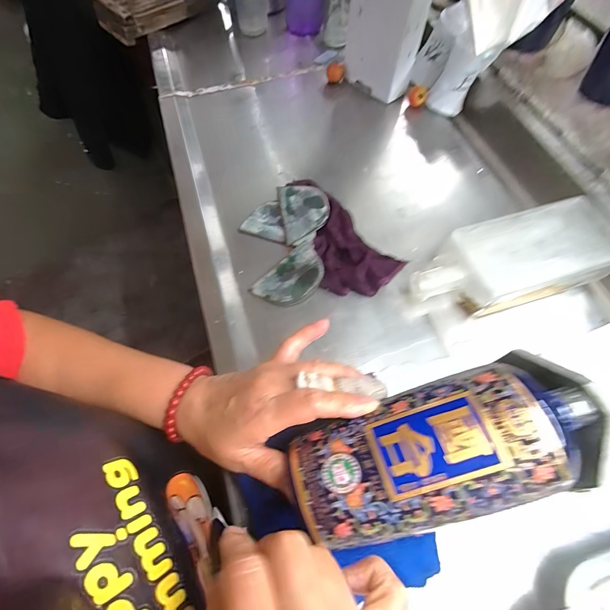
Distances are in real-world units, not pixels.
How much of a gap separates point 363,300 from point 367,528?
0.788 feet

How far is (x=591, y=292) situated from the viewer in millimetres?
479

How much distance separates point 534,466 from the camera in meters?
0.196

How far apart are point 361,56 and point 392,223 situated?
0.269m

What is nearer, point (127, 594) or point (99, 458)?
point (127, 594)

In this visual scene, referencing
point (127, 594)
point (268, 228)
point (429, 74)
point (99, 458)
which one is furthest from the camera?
point (429, 74)

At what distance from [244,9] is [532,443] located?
2.609 feet

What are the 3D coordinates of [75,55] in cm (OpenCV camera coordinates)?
(-71.2, -76.6, 104.9)

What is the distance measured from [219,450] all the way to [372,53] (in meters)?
0.598

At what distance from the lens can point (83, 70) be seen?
1070mm

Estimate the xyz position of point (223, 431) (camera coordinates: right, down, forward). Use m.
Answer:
(-0.057, 0.088, 0.236)

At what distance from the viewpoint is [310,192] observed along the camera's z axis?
44.6 cm

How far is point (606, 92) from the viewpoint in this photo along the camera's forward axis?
52.5 centimetres

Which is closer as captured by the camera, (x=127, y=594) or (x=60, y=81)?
(x=127, y=594)

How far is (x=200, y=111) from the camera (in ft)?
1.999

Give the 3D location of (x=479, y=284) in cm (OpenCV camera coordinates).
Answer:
(17.9, -2.0, 37.5)

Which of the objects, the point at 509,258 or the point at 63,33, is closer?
the point at 509,258

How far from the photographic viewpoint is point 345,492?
20.7 centimetres

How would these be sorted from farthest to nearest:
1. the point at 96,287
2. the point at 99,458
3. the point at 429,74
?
the point at 96,287, the point at 429,74, the point at 99,458

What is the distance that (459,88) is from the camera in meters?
0.545

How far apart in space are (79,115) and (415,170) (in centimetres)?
110.2

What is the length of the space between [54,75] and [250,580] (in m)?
1.469

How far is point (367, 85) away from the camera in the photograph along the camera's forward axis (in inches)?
22.87
